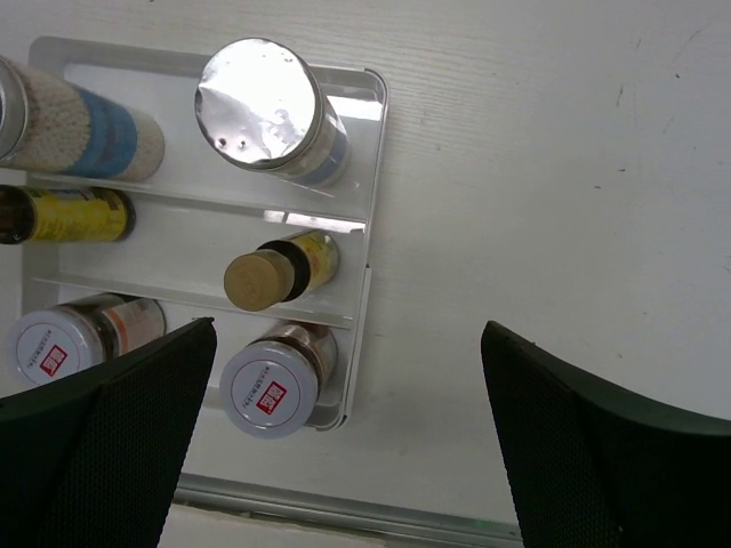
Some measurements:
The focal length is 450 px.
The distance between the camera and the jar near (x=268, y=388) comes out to 0.279 metres.
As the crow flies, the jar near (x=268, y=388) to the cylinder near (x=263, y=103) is 0.167 metres.
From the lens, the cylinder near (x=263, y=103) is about 0.203 metres away.
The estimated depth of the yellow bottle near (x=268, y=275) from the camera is 0.211 metres.
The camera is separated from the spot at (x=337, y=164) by 0.296 metres.
